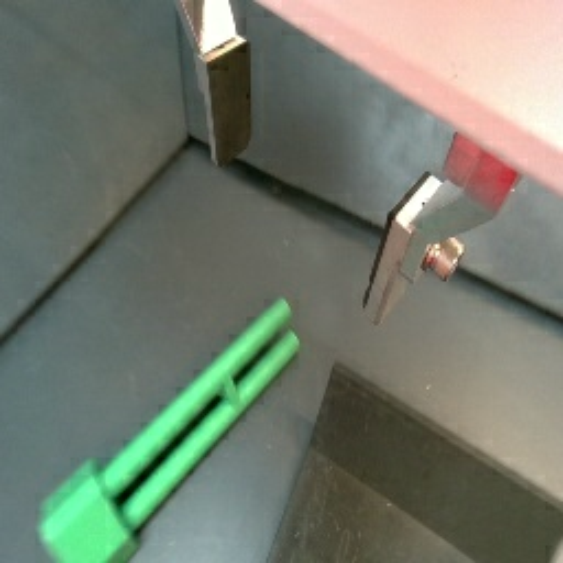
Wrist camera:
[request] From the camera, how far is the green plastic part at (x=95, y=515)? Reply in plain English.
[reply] The camera is 15.8 cm from the green plastic part at (x=95, y=515).
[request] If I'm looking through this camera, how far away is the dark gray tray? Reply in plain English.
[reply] Approximately 18.7 cm.
